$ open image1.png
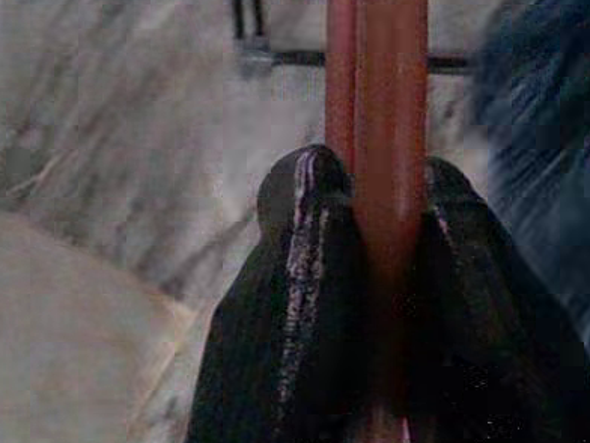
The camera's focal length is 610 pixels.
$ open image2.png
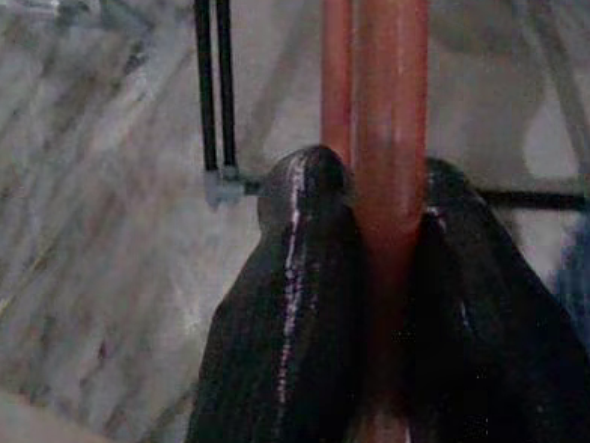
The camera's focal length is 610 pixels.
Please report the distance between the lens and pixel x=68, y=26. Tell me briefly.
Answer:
Estimated at 100.5 cm.
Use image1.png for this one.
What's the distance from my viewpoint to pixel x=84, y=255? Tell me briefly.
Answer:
Around 81.3 cm.
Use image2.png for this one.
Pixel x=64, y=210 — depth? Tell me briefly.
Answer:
Roughly 86.8 cm.
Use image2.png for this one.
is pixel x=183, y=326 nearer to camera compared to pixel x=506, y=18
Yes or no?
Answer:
Yes.
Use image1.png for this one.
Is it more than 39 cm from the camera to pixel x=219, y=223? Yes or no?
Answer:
Yes.
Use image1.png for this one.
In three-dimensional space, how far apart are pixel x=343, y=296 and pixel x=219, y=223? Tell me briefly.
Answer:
Straight line: 75.1 cm.
